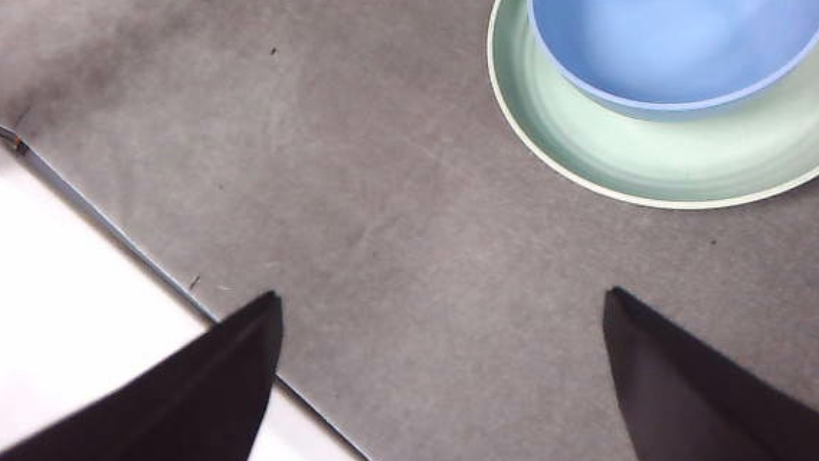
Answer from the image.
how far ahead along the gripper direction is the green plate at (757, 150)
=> around 7.6 inches
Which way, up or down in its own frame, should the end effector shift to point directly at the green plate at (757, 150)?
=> down
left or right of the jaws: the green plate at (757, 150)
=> right
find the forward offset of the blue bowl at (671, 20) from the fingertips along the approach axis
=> around 10.1 inches
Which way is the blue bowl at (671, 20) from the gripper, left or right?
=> right
